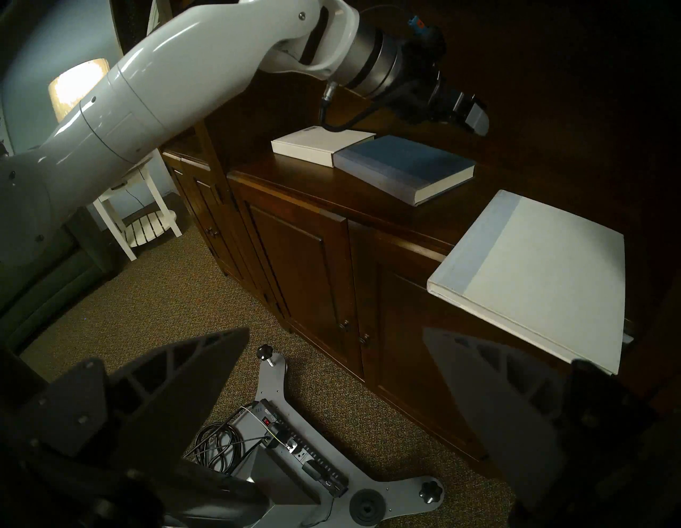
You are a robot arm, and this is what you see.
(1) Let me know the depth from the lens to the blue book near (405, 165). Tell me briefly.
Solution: About 459 millimetres.
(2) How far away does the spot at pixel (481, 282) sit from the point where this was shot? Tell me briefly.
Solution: Roughly 256 millimetres from the viewpoint.
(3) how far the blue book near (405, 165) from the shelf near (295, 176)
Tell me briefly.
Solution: Best guess: 236 millimetres.
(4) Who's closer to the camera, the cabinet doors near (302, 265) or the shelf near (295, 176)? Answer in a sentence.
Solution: That would be the shelf.
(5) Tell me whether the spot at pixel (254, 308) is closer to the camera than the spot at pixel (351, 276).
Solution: no
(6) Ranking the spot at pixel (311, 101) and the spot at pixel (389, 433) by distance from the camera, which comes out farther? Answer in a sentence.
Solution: I'd go with the spot at pixel (389, 433).
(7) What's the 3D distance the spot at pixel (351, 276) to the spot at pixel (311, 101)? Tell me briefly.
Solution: Around 536 millimetres.
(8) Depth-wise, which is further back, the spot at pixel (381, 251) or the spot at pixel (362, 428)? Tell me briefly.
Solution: Farther: the spot at pixel (362, 428)
